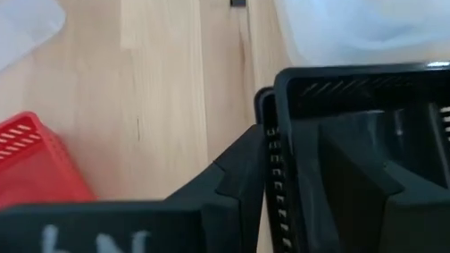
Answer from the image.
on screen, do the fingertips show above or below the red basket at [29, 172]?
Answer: above
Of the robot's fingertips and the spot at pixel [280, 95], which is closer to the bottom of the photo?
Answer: the robot's fingertips
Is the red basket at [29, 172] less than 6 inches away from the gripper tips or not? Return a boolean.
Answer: false
